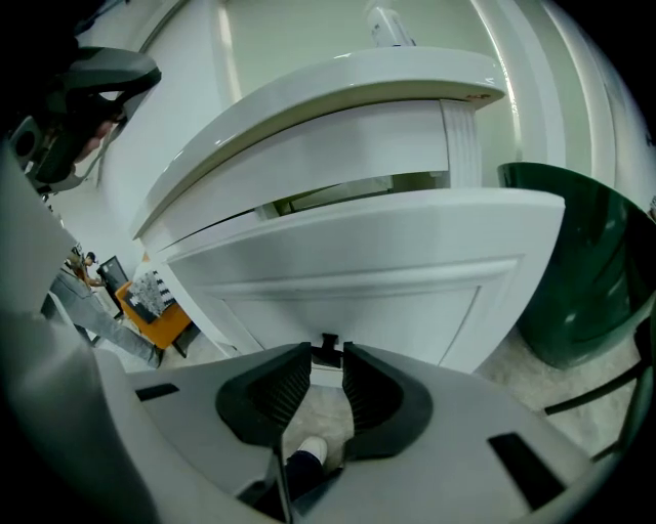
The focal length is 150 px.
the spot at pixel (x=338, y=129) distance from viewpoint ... 15.0 cm
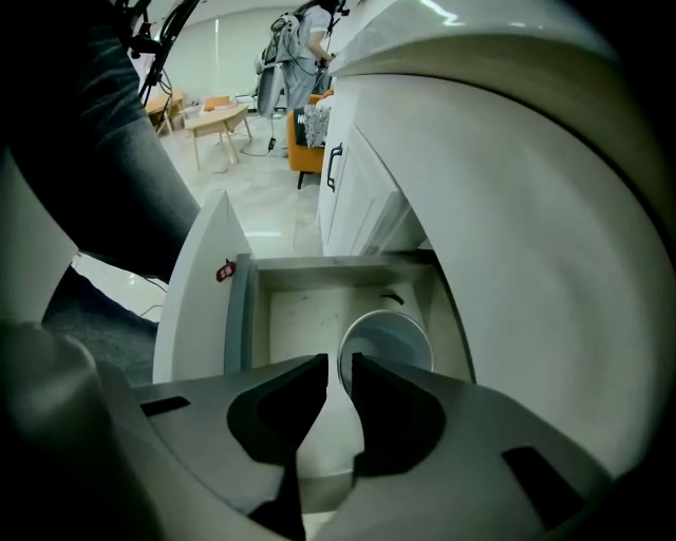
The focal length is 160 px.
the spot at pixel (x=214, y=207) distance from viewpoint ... 9.2 cm
